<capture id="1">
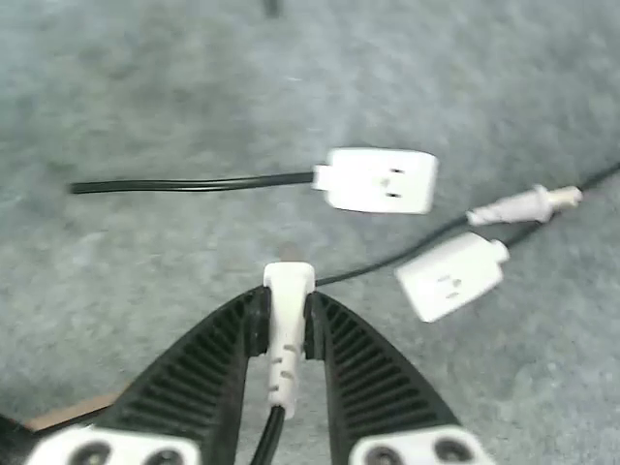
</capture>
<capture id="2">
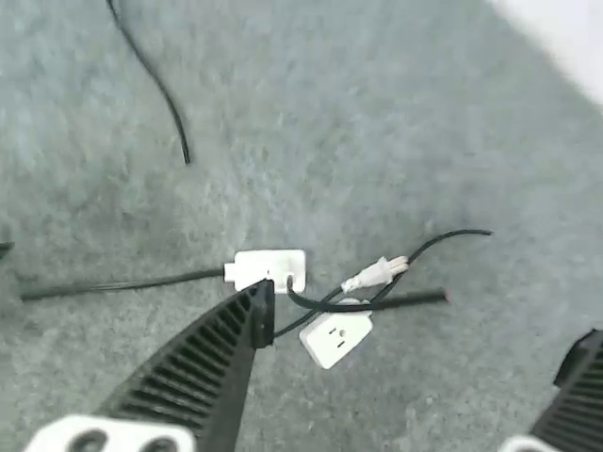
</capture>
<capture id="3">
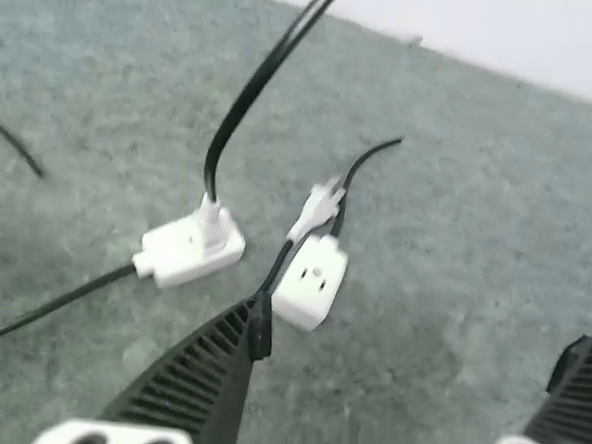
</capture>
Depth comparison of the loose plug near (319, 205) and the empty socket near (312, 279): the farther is the loose plug.
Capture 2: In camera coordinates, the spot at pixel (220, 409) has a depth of 8.6 cm.
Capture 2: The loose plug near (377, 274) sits 32.4 cm from the camera.
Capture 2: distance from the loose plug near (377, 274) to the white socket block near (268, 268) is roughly 8.5 cm
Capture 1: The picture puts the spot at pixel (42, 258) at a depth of 23.3 cm.
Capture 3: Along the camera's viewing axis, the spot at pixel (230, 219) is 24.0 cm out.
